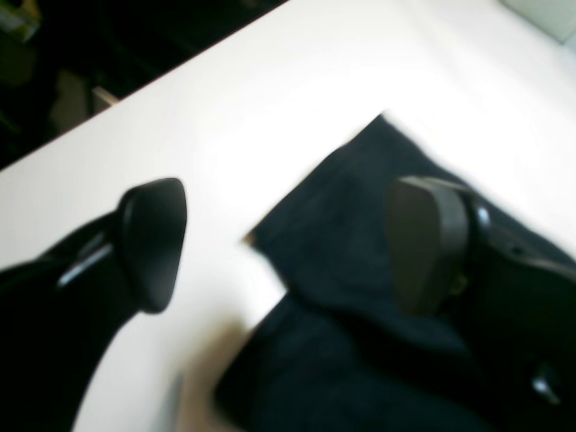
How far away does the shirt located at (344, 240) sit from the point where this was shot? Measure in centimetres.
21.3 cm

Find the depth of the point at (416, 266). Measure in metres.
0.082 m

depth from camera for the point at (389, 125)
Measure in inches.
11.0 in

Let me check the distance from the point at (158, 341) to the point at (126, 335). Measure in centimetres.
1.5 cm

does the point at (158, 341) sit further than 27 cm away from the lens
No

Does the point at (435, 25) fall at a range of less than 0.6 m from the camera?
Yes

